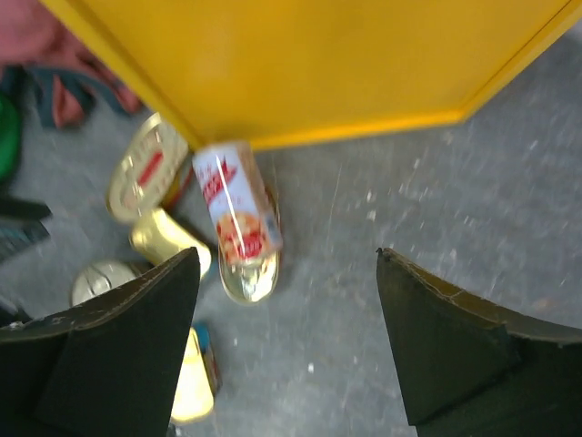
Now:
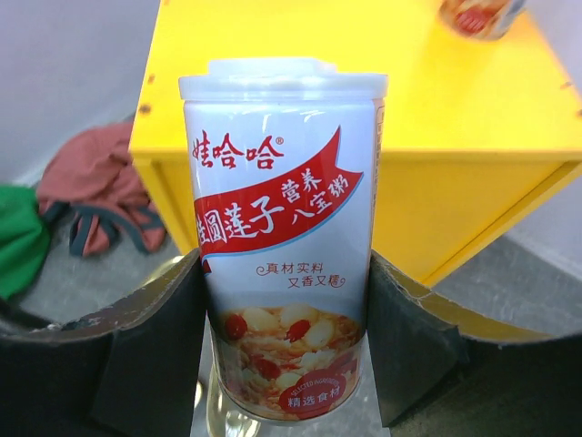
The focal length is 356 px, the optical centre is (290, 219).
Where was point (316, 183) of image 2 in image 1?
moved
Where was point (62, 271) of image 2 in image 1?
[43, 148]
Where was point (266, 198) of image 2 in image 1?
moved
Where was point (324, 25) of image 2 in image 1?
out of view
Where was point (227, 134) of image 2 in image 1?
moved
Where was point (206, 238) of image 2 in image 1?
moved
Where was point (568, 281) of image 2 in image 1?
out of view
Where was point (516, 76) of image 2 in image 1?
out of view
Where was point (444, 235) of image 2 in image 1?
[496, 26]
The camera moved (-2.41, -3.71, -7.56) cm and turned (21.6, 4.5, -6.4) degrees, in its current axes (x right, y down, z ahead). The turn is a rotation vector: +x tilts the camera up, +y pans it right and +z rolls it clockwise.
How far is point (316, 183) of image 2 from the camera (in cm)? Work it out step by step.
In image 1: it moved, so can't triangulate
Depth ≈ 9.7 cm
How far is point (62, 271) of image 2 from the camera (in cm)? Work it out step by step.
In image 1: (43, 148)
Lens distortion: small
Without the rotation = (43, 148) rotated by (-21.6, -4.5, 6.4) degrees = (7, 253)
Parallax in x = 7 − 62 = -55 px
Pixels from centre = 7 − 290 = -283 px
Depth = (focal length × move right − pixels from centre × move ahead) ÷ parallax = (356 × (-2.41) − (-283) × (-7.56)) ÷ (-55) = (-857.96 − 2139.48) ÷ (-55) = -2997.44 ÷ (-55) = 54.5 cm
